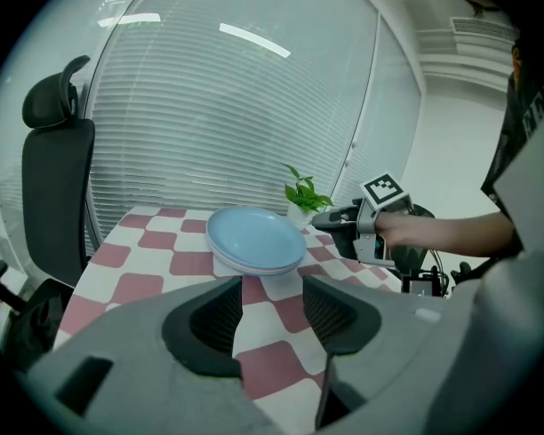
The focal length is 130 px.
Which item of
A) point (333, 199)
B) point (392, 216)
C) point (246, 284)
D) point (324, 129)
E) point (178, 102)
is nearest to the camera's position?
point (392, 216)

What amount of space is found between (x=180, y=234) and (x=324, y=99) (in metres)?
0.732

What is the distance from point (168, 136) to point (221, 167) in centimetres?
20.2

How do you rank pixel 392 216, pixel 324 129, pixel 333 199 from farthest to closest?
pixel 333 199 > pixel 324 129 > pixel 392 216

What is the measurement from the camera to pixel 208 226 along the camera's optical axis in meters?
0.293

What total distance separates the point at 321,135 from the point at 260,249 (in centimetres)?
54.7

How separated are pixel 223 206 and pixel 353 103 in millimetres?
811

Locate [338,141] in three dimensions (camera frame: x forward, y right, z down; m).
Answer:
(0.574, 0.332, -0.380)

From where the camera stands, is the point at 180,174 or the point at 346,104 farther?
the point at 346,104

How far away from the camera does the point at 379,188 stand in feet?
0.622

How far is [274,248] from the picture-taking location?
35.6cm

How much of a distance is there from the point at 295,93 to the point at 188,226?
0.593 m

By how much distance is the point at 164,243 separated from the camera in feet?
0.847

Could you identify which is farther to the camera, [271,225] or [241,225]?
[271,225]

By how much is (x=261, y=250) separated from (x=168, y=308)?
0.293 meters

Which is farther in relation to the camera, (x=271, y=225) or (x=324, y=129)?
(x=324, y=129)

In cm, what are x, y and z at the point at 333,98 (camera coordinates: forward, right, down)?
(44.6, 27.8, -54.0)

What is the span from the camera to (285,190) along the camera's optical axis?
49.1 centimetres

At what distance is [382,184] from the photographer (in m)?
0.189

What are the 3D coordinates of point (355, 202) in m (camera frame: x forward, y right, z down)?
(0.222, 0.153, -0.026)

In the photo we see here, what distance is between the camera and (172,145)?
1.081 feet

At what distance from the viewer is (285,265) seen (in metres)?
0.254

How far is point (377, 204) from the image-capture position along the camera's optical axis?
0.584ft
